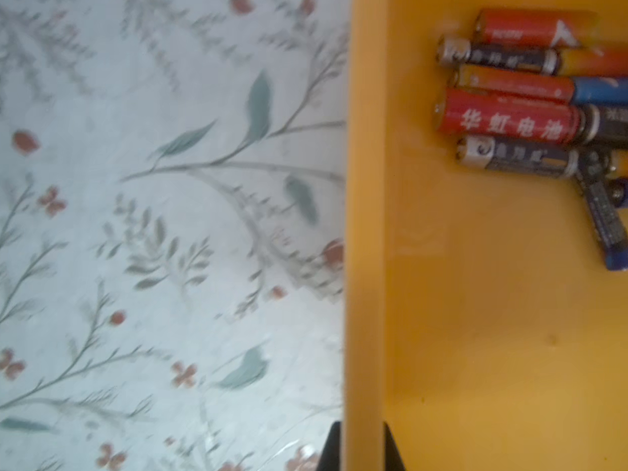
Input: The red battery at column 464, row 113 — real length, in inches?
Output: That's around 2.0 inches.
